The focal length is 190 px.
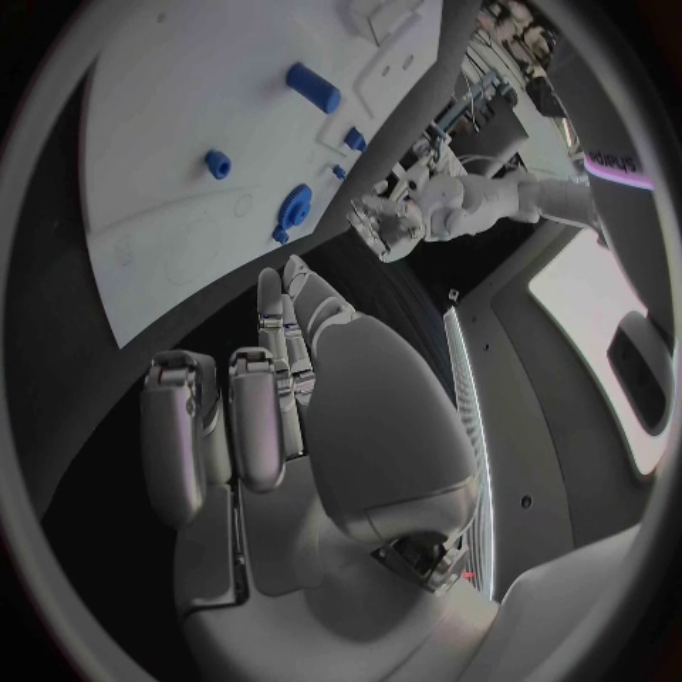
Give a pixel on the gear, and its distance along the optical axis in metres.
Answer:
(294, 208), 0.233 metres

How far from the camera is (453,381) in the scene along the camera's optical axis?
6.358 ft

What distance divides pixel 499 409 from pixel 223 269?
2.004 m

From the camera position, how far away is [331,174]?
10.63 inches

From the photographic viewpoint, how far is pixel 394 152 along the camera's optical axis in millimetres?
439

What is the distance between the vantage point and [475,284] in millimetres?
2333

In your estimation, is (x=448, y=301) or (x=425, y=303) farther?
(x=448, y=301)

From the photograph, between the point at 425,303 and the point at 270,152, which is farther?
the point at 425,303

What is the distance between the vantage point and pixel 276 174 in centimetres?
17.0

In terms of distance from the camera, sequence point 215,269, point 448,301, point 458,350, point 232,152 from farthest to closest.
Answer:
point 448,301 > point 458,350 > point 215,269 > point 232,152

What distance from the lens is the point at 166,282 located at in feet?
0.438

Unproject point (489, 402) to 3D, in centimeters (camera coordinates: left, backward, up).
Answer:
(-144.2, -141.8, -46.7)

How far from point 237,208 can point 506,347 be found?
2292 mm

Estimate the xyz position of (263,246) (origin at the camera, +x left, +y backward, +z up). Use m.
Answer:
(0.108, -0.263, 0.113)

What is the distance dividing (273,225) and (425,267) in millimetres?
2609

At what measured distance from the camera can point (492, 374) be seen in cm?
153.3

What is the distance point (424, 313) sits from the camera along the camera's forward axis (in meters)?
1.974

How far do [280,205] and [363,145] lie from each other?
14.8 cm

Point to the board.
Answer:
[186, 142]
